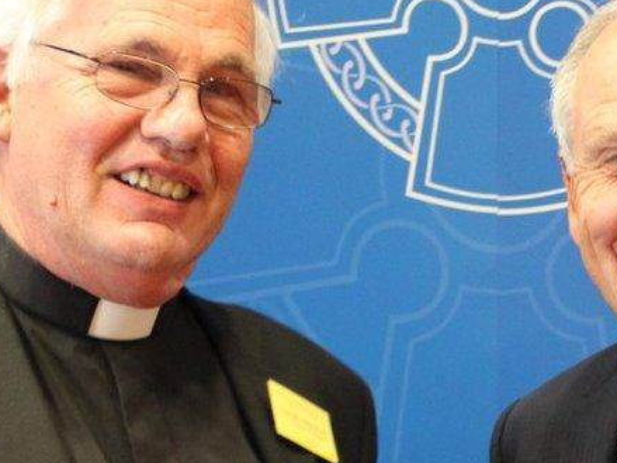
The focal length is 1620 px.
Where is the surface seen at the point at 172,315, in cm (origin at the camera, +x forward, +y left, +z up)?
(288, 24, -15)

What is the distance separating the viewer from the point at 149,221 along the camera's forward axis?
255 cm

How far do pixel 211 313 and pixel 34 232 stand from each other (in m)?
0.46

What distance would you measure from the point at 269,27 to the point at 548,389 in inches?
38.8

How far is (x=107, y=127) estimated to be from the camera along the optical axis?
2531 mm

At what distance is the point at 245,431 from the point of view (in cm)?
283

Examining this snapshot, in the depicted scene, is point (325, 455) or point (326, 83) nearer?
point (325, 455)

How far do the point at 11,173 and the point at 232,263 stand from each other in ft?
4.02

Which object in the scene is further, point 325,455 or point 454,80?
point 454,80

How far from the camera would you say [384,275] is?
3.92m

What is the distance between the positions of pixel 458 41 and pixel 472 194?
37 centimetres

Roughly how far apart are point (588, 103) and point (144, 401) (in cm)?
92

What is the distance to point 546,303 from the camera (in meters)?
3.93

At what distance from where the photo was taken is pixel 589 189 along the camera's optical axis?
2807mm

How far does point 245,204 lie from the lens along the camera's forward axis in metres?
3.81

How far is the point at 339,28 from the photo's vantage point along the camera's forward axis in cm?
387

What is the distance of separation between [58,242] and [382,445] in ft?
5.08

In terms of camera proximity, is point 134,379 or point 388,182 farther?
point 388,182

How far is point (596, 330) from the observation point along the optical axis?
390 centimetres

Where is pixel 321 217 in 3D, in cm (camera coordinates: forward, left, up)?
(386, -3, 3)

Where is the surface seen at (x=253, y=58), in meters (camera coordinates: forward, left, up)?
(2.70, 0.09, 0.29)
